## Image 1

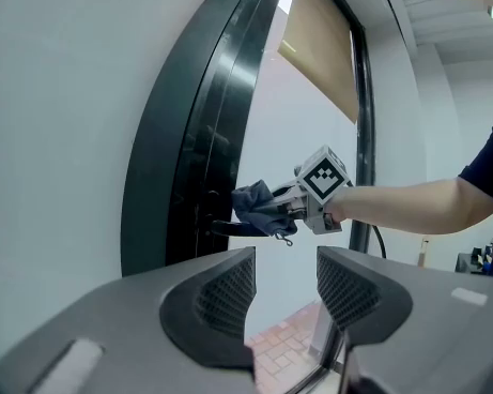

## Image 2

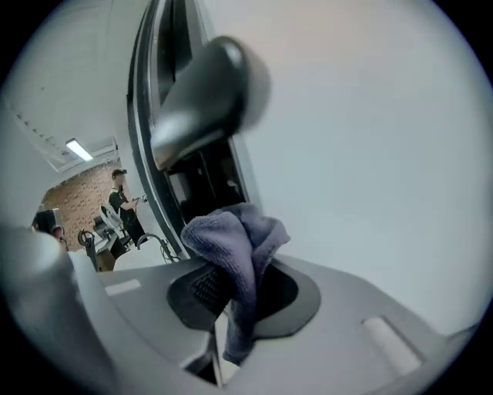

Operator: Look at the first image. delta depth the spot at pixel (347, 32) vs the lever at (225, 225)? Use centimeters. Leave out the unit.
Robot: 32.4
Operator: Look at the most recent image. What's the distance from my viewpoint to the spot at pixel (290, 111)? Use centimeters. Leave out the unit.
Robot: 7.0
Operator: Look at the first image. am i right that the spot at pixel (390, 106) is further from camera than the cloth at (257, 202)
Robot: Yes.
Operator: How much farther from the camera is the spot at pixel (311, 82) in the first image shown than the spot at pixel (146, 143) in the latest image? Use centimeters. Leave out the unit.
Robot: 31.0
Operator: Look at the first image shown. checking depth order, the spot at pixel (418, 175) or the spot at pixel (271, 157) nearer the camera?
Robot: spot at pixel (271, 157)
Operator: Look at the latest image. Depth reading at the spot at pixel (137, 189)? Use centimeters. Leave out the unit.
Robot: 187.5
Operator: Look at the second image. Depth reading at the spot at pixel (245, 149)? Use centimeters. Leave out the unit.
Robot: 10.4
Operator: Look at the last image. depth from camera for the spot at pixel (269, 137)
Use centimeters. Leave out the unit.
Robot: 8.8
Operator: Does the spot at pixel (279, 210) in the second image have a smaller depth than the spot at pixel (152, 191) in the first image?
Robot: Yes.
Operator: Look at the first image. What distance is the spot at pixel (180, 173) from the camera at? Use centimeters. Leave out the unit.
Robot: 23.7
